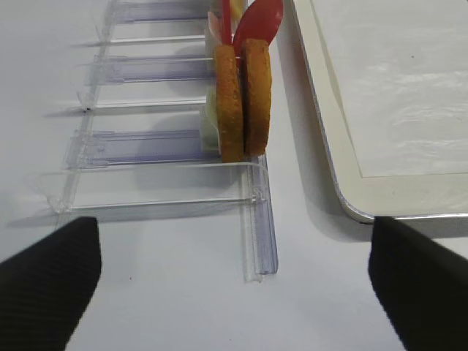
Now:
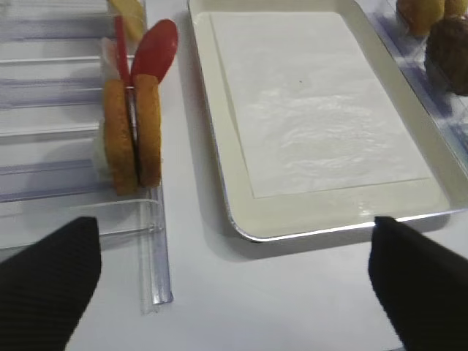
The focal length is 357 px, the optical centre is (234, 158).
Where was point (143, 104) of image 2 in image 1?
[257, 65]
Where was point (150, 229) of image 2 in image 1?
[252, 200]
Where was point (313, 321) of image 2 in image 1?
hidden
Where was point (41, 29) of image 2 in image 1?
[149, 12]
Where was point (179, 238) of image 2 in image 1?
[281, 211]
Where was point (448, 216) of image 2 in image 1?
out of view
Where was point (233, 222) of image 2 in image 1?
[342, 197]
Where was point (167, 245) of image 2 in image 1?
[268, 217]
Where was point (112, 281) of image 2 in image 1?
[216, 246]
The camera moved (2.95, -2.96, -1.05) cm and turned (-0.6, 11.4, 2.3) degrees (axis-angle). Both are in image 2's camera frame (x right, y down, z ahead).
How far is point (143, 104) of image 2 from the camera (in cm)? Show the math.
In image 1: (257, 65)
Lens distortion: small
With the camera's turn undone = (257, 65) rotated by (0.6, -11.4, -2.3) degrees = (182, 61)
Shift in y = 61 - 104 = -43 px
Pixels from centre = 61 - 158 = -97 px
Depth = (focal length * move down - pixels from centre * move ahead) / shift = (357 * (-2.96) - (-97) * (-1.05)) / (-43) = (-1056.72 - 101.85) / (-43) = -1158.57 / (-43) = 26.9 cm
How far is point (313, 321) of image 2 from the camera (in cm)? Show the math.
In image 1: hidden, so can't triangulate
Depth by eye ~ 29.7 cm
